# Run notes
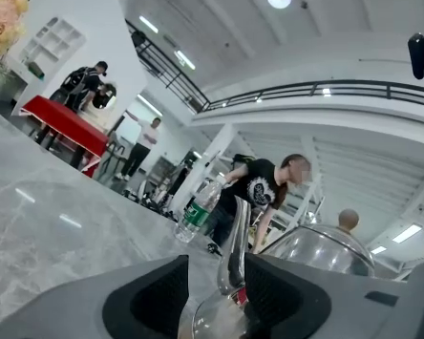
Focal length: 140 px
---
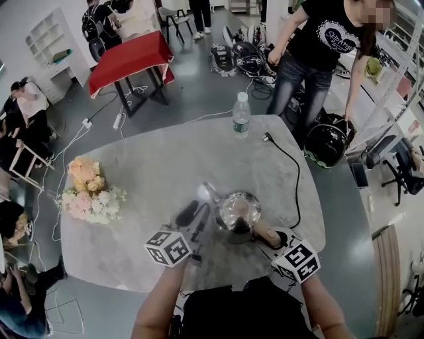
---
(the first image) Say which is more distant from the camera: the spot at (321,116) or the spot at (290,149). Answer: spot at (290,149)
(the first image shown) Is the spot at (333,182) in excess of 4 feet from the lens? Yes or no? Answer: yes
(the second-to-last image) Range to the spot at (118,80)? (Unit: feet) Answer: 8.2
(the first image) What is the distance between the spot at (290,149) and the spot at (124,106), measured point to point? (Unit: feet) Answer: 12.1
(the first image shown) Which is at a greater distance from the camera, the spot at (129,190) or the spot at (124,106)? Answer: spot at (124,106)
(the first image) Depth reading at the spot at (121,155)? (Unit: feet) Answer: 9.9
